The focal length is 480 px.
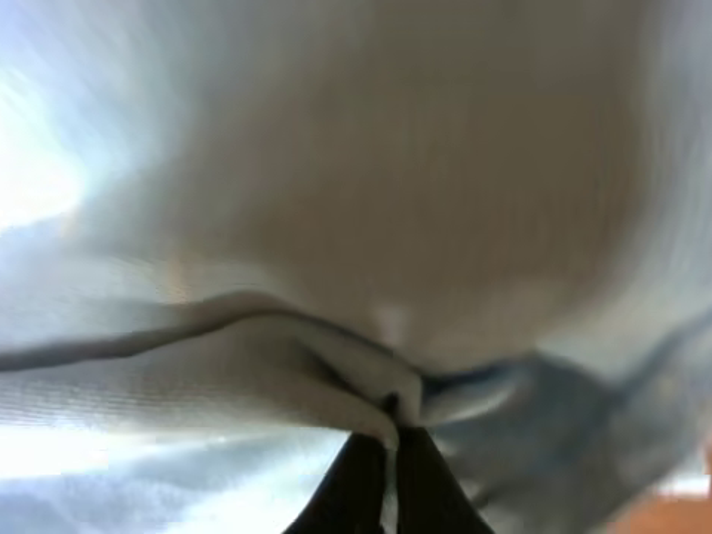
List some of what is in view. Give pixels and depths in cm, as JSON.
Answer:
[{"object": "T-shirt", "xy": [362, 177], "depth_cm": 9.3}]

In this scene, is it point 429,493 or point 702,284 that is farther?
point 702,284

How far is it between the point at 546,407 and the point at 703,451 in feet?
0.184

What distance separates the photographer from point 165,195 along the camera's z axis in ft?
0.312

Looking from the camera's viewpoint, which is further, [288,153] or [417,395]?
[417,395]

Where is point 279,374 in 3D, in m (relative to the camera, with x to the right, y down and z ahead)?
(-0.017, 0.024, 0.111)

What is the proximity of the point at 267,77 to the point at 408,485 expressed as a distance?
68mm

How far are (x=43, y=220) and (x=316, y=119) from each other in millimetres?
58

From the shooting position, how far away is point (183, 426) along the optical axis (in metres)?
0.115

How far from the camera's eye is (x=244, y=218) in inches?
3.84

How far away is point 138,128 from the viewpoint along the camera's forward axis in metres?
0.088

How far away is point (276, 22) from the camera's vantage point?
0.076 m

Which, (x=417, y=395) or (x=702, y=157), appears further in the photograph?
(x=417, y=395)

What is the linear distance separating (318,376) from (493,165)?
0.061m

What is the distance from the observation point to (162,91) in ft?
0.274

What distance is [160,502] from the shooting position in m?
0.137

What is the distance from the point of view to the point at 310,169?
92 millimetres

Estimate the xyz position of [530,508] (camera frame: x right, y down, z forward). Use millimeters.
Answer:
(53, 74, 143)
